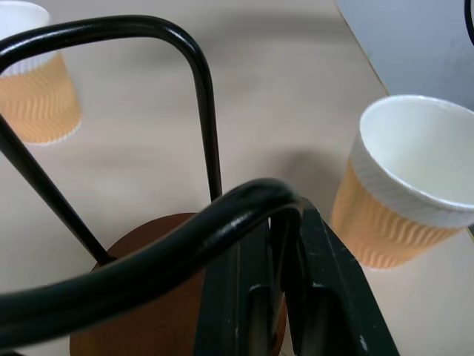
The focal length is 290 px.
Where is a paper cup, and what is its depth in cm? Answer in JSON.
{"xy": [405, 196], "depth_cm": 12.6}
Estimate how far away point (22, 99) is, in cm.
20.9
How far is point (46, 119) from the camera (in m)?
0.230
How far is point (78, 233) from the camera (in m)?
0.126
